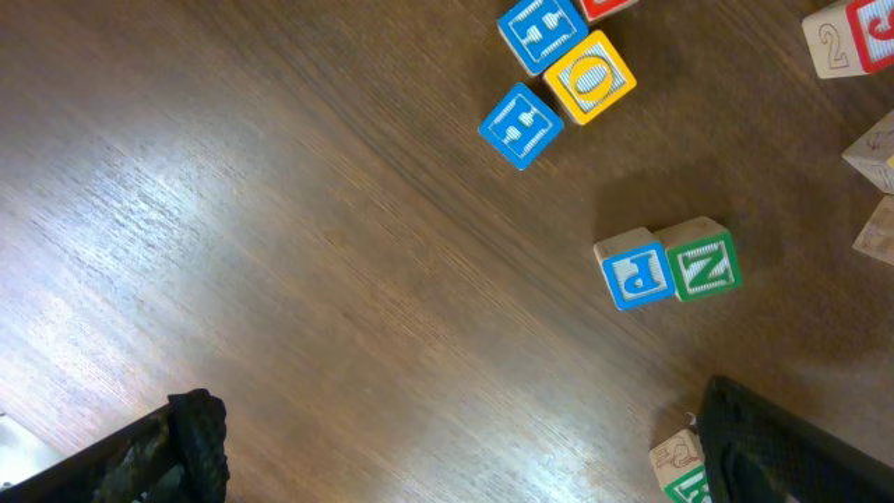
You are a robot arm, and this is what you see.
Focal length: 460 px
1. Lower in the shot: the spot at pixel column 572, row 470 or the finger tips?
The spot at pixel column 572, row 470.
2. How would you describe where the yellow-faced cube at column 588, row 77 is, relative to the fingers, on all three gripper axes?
0.064 m to the right, 0.053 m up, 0.148 m forward.
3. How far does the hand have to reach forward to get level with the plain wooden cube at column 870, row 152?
0.134 m.
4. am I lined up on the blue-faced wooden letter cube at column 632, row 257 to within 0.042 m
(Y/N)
N.
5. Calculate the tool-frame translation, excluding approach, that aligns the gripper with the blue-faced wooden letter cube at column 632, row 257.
0.091 m to the right, 0.029 m down.
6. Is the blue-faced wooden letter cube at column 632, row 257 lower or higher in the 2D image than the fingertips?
Higher.
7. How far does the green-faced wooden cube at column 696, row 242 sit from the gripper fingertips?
0.176 m.
